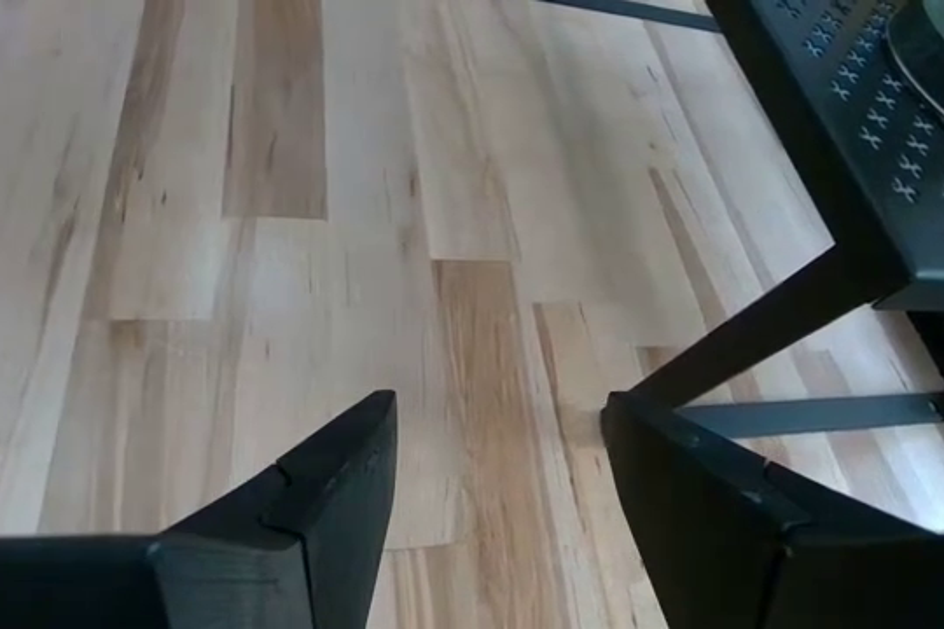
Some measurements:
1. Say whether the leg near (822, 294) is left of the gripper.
No.
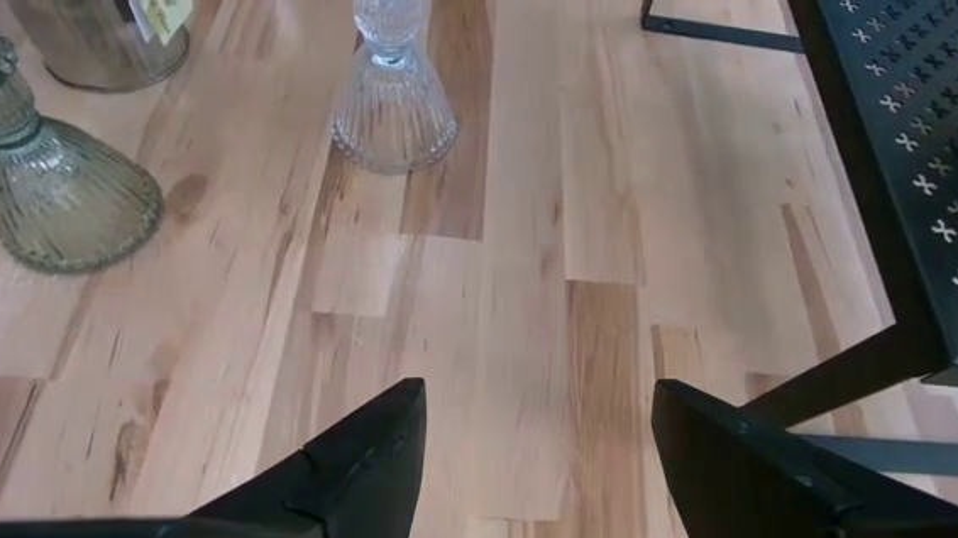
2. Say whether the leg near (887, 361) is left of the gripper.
No.
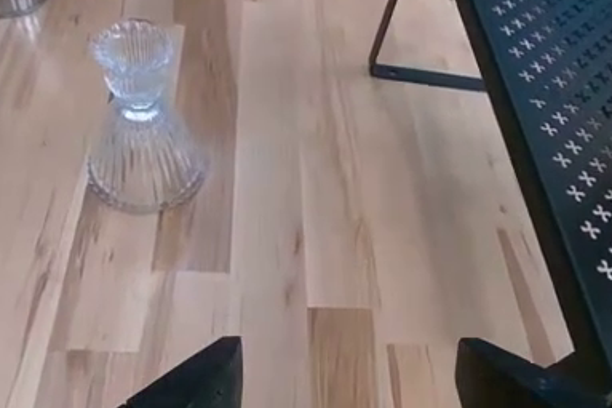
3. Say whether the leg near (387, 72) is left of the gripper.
No.
